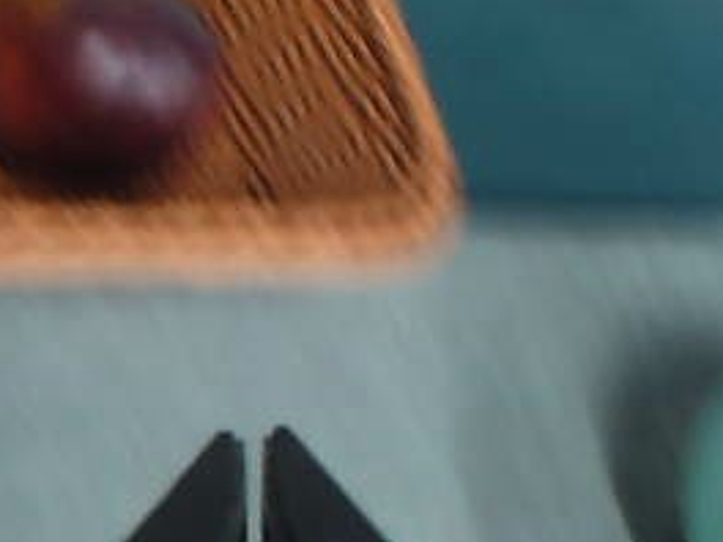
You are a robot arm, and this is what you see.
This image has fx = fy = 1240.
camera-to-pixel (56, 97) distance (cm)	30.5
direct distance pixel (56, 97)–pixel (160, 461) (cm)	9.9
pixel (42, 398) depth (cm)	31.7
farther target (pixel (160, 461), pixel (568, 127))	pixel (568, 127)
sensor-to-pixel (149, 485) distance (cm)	32.2
